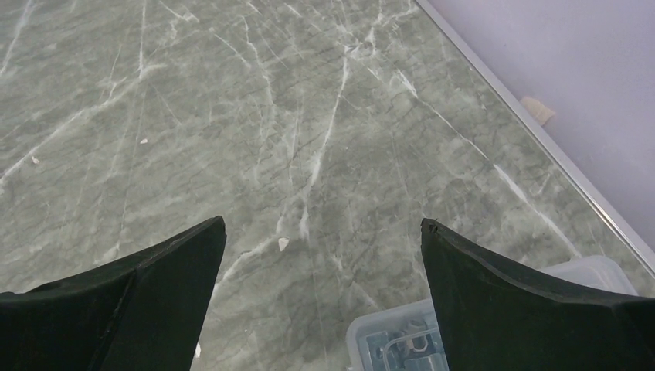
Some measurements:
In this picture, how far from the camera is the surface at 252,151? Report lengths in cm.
Approximately 24.3 centimetres.
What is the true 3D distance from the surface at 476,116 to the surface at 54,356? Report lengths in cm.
I get 26.6 centimetres.
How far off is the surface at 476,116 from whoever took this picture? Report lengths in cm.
That's 25.6 centimetres.
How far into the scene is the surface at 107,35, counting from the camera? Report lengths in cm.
The camera is 30.2 centimetres from the surface at 107,35.
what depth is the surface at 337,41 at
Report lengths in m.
The camera is 0.295 metres from the surface at 337,41.
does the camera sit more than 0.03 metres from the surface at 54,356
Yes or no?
Yes.
